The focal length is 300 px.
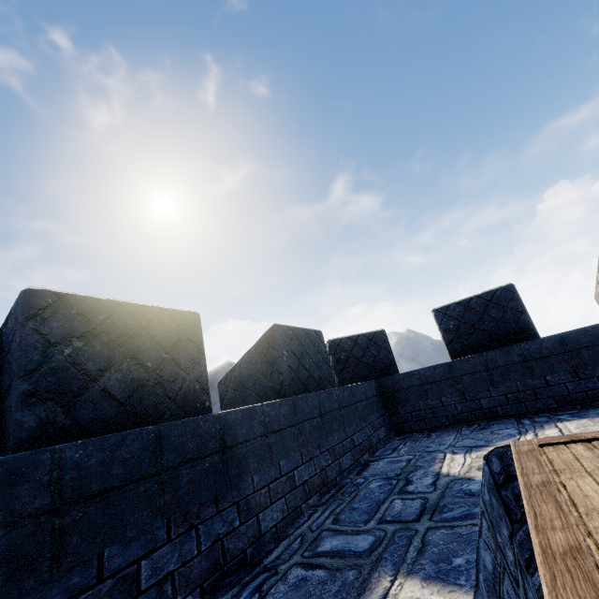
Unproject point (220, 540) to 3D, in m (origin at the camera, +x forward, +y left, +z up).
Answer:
(2.00, 0.53, -1.61)

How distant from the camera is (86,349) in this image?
200 cm

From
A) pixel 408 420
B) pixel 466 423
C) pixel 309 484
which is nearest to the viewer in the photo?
pixel 309 484

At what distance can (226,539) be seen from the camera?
6.70ft

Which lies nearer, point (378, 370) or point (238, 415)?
point (238, 415)

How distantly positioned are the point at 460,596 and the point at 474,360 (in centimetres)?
420

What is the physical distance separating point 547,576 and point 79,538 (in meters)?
2.10

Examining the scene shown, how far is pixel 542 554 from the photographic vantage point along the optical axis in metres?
1.40

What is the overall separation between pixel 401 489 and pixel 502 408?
2.89 m

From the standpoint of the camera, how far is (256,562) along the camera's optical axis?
207cm

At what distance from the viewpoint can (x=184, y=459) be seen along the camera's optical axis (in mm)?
1992

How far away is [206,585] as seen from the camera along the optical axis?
5.99 ft

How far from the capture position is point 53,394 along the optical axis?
1.77 m

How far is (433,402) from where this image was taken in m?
5.14

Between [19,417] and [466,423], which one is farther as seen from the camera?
[466,423]

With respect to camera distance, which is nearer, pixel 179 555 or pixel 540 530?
pixel 540 530

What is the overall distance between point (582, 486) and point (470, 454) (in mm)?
1347

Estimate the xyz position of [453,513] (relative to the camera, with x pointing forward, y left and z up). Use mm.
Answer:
(2078, -1068, -1484)

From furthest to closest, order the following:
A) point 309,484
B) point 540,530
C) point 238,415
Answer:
point 309,484
point 238,415
point 540,530

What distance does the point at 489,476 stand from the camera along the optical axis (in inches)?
115

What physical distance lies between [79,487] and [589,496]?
9.68 ft

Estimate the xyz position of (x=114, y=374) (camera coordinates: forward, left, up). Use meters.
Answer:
(2.08, 1.29, -0.52)

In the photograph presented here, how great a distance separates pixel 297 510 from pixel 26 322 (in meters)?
2.55
